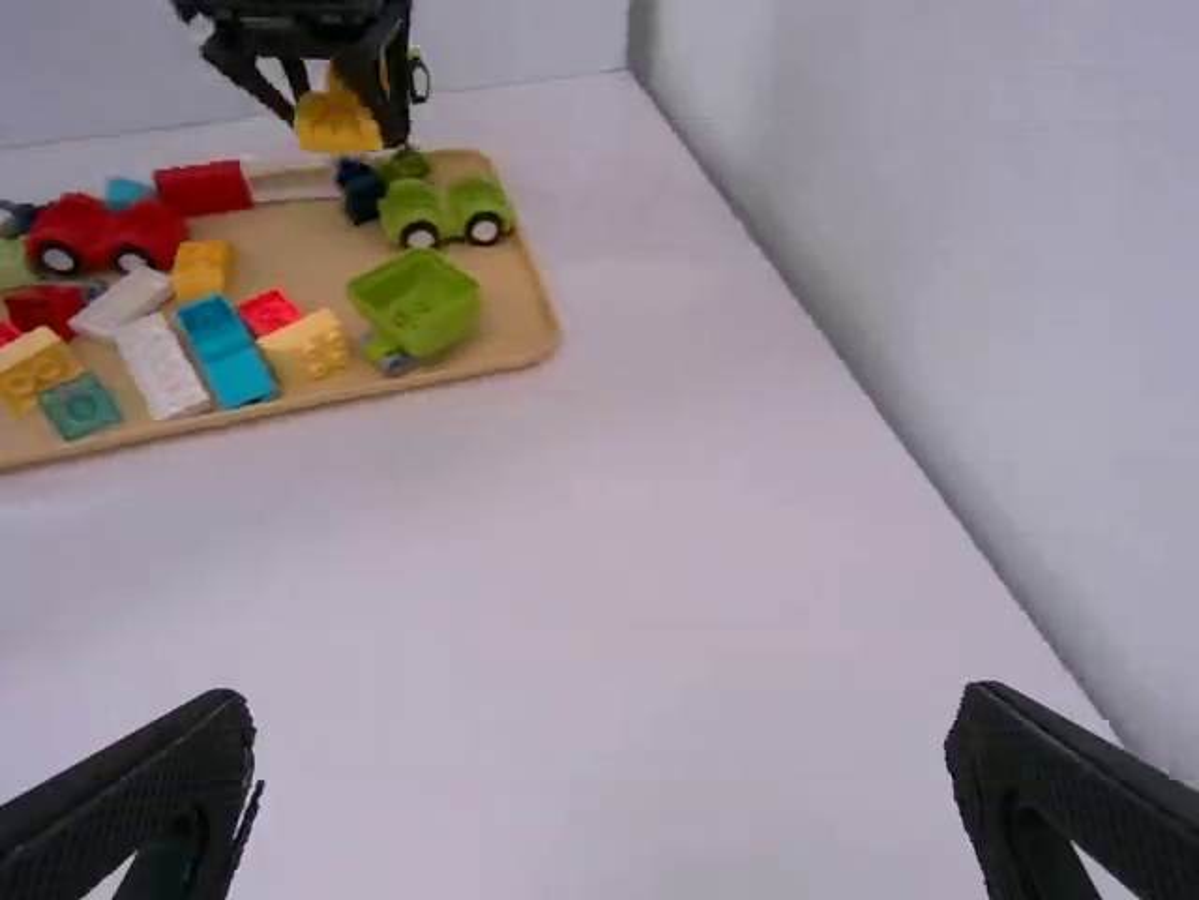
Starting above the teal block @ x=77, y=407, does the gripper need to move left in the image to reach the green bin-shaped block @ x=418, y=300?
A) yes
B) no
B)
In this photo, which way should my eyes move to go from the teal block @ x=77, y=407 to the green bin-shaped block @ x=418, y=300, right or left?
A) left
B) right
B)
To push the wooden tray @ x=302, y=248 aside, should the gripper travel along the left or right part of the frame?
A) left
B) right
A)
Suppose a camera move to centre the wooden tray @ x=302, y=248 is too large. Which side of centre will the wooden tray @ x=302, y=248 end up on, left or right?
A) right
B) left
A)
